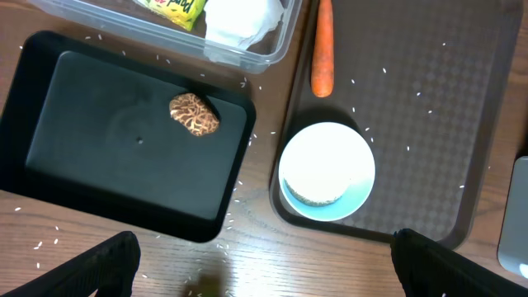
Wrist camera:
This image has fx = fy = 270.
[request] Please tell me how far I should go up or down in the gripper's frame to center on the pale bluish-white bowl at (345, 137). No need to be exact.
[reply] Down by 62 mm.
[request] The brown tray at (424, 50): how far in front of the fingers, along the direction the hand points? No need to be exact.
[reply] About 331 mm.
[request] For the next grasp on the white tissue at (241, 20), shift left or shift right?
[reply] Left.
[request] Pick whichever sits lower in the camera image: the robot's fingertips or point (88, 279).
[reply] Point (88, 279).
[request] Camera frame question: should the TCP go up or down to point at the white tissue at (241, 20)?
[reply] Up.
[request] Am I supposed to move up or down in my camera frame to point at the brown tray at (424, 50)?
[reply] Up.
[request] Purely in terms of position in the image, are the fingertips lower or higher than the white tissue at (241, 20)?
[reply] Lower.
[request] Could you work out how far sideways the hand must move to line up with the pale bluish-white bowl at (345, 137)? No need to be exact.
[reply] Right by 99 mm.
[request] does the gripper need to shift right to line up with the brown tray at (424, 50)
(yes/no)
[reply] Yes.
